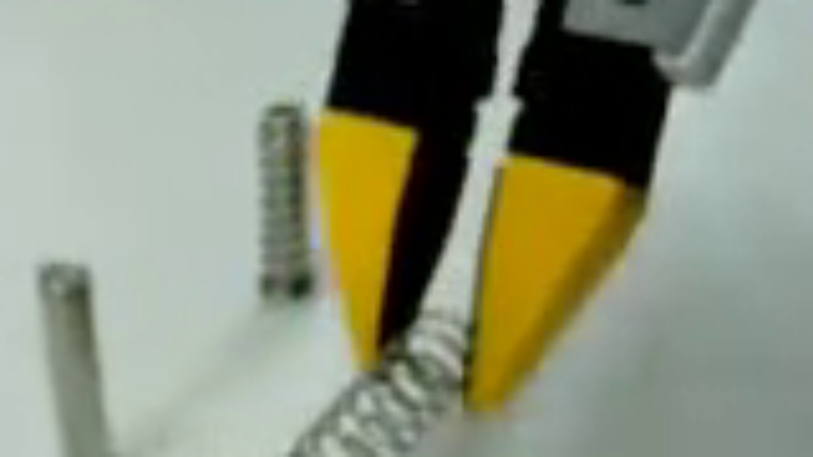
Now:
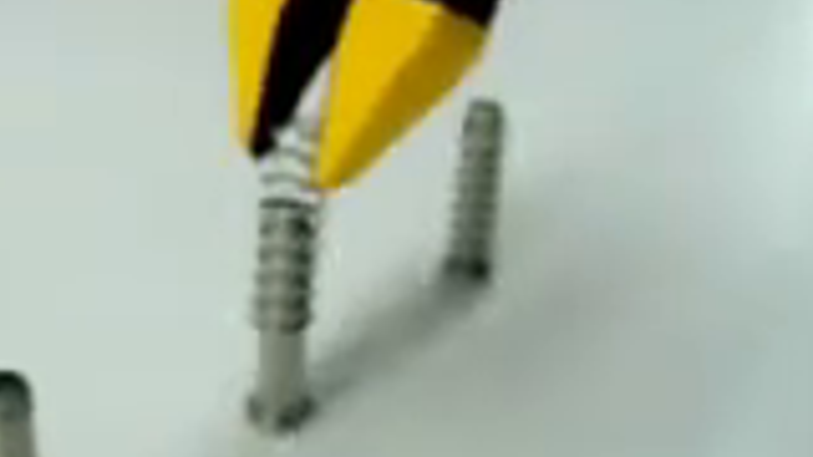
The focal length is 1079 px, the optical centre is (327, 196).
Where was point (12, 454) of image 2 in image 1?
out of view
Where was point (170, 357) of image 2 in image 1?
out of view
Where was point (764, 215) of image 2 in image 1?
hidden
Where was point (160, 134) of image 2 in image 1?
out of view
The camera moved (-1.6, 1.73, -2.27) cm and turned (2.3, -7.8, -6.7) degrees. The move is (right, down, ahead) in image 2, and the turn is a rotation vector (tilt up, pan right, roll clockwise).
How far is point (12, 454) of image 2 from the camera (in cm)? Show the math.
Same point in image 1: out of view, so can't triangulate
Estimated depth: about 17.3 cm
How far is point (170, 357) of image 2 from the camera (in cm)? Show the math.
Same point in image 1: out of view, so can't triangulate
Estimated depth: about 29.5 cm
